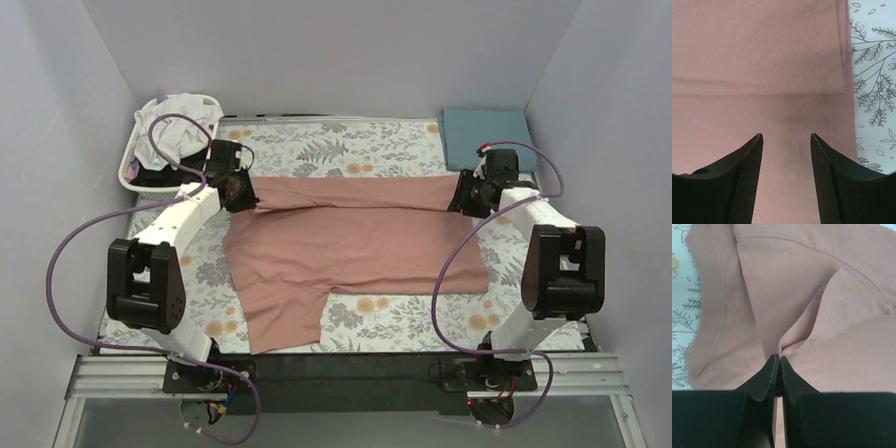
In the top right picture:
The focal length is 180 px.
What is the forward (approach-axis) distance from the jaw tips to the folded hem at x=818, y=52?

7.4 cm

Which side of the fingers is the folded hem at x=818, y=52 on, and how far over?

Right: 3.0 cm

